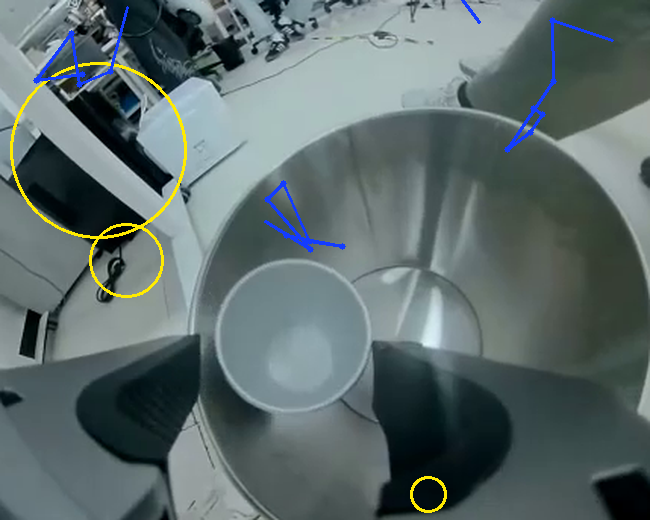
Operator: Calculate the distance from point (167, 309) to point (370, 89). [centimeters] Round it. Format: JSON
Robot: {"answer_cm": 99}
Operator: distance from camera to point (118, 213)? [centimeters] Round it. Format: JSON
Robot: {"answer_cm": 70}
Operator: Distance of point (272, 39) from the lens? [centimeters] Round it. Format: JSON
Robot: {"answer_cm": 126}
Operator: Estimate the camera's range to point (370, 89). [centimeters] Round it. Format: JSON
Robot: {"answer_cm": 72}
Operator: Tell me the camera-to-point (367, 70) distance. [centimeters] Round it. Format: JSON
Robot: {"answer_cm": 80}
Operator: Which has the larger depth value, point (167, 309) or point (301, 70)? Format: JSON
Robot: {"answer": "point (301, 70)"}
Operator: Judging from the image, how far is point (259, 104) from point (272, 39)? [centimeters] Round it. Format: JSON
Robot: {"answer_cm": 99}
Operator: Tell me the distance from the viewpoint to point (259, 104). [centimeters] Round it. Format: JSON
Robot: {"answer_cm": 92}
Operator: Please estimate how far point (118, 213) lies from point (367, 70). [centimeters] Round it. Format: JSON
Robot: {"answer_cm": 122}
